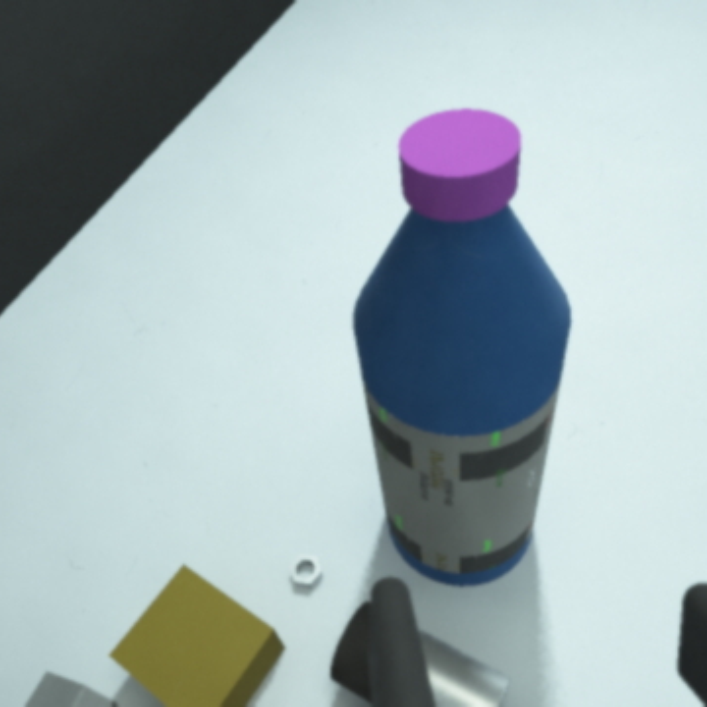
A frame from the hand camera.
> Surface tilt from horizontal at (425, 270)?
62°
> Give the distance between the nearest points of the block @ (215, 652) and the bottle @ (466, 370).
6.4cm
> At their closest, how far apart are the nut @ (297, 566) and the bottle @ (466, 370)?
3.5cm
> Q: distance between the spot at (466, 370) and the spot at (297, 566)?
16.0cm
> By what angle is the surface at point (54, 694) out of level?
43°
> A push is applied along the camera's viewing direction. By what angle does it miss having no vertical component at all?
49°
